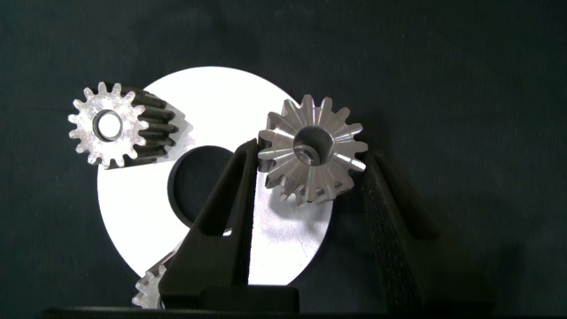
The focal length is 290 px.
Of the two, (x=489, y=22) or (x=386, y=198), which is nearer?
(x=386, y=198)

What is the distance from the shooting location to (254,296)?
6.2 centimetres

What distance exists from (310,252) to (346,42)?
121 mm

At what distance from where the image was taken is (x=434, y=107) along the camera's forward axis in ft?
0.531

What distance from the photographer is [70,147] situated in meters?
0.179

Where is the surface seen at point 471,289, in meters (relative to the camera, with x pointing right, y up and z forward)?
(0.043, -0.030, 0.066)

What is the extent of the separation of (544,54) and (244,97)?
0.544ft

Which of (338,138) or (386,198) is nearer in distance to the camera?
(386,198)

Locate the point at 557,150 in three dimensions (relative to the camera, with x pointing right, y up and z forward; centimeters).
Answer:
(15.3, 0.5, 15.9)

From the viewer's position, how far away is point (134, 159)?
5.38 inches

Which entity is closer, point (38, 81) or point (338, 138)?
point (338, 138)

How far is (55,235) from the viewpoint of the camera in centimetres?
18.3

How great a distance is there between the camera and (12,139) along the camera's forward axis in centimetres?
18.1

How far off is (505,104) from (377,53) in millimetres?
77

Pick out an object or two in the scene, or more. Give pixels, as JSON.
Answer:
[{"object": "white ring plate", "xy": [132, 221]}, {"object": "larger gear", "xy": [310, 152]}]

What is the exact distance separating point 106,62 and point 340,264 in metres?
0.187

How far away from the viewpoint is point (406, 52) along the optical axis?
161mm

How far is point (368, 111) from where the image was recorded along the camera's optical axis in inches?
6.46
